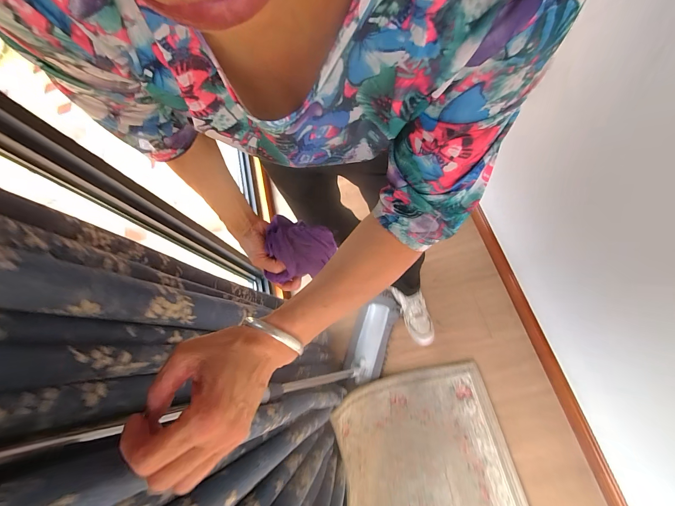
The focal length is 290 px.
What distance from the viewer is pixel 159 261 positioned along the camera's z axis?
0.457 meters

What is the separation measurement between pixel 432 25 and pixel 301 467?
0.733 m

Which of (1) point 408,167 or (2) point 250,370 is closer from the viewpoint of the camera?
(2) point 250,370

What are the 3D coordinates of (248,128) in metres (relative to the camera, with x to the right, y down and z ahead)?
(-0.082, -0.114, 0.264)

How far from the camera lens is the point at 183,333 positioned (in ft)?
1.294

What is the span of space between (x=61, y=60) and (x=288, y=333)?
27.2 cm

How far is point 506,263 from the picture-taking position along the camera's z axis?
1.020 metres

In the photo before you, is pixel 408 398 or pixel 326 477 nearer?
pixel 326 477

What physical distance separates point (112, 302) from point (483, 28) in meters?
0.352

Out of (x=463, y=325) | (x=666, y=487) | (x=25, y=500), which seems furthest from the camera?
(x=463, y=325)

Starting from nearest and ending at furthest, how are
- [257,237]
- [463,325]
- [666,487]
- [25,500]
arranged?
[25,500]
[257,237]
[666,487]
[463,325]

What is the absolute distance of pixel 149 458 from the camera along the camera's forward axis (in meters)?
0.190

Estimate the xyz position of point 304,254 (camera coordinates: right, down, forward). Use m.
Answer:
(-0.053, 0.002, 0.462)

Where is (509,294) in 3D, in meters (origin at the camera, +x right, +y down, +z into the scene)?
(0.614, 0.149, 1.024)

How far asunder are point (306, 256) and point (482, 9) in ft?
1.183

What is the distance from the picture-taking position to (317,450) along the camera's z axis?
0.702 metres

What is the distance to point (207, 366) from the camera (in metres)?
0.225

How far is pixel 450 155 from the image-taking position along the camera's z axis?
0.784 feet

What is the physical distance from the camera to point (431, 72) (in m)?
0.190

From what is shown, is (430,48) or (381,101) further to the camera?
(381,101)

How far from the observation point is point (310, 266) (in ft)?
1.556

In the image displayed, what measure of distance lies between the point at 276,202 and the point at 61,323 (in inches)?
43.41

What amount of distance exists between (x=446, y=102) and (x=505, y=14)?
58mm
